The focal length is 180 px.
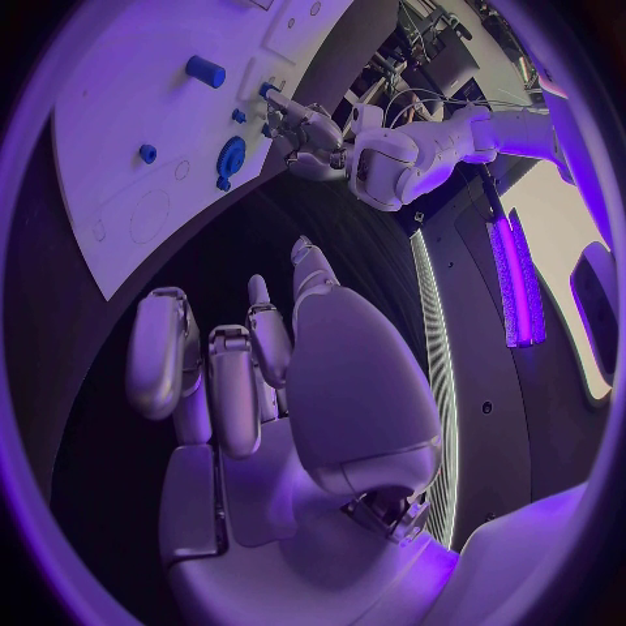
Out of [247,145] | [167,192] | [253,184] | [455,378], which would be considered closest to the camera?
[167,192]

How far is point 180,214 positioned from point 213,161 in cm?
8.1

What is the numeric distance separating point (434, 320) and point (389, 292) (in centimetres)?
65.4

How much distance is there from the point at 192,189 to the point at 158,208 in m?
0.062

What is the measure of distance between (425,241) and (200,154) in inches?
113.91

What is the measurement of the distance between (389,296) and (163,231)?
138.0 cm

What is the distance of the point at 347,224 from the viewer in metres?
1.313

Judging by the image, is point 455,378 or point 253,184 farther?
point 455,378

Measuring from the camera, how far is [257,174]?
14.59 inches

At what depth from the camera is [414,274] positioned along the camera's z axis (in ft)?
6.461

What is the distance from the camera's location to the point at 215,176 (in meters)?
0.235

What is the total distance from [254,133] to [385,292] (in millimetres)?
1241

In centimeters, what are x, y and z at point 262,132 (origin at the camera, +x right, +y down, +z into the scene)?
(-8.6, -27.6, 26.2)

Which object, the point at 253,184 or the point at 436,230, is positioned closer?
the point at 253,184

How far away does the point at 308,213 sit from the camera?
1028mm

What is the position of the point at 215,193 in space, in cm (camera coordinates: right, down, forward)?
(-16.8, -17.5, 26.7)

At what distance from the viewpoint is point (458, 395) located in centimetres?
96.4

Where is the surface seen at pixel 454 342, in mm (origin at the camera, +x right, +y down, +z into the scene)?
(1260, 202, 1195)

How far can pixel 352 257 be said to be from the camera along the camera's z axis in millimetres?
1158

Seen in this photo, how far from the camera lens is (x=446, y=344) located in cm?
124.7

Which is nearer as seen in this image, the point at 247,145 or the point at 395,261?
the point at 247,145

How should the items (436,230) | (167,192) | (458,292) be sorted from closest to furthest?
(167,192)
(458,292)
(436,230)

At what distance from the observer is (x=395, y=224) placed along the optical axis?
239.4 centimetres
